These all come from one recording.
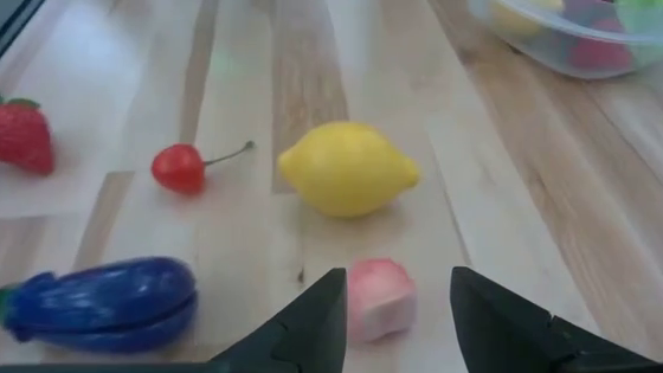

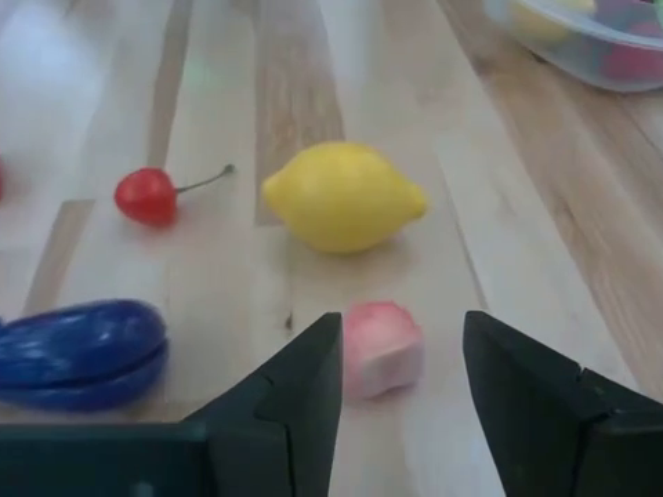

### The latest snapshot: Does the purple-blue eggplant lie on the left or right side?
left

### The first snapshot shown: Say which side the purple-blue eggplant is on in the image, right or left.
left

